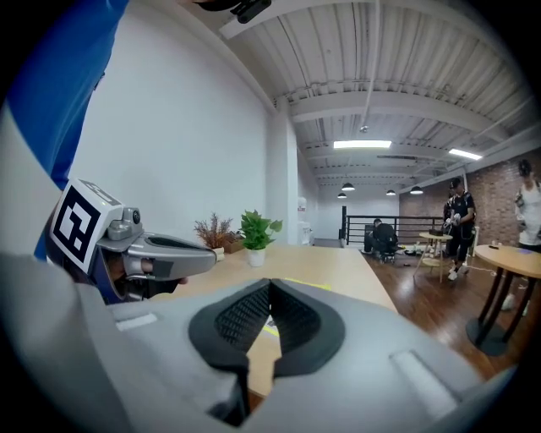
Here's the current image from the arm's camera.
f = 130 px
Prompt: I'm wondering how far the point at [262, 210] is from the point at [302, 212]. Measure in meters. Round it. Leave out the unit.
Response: 1.06

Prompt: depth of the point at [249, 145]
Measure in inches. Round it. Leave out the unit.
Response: 51

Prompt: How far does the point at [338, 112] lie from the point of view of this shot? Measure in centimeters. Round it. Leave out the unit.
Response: 157

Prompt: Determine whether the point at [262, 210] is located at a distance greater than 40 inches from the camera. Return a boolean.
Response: True

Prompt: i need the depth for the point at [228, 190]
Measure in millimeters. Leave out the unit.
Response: 1047

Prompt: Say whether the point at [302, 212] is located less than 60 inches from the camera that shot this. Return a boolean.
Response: False

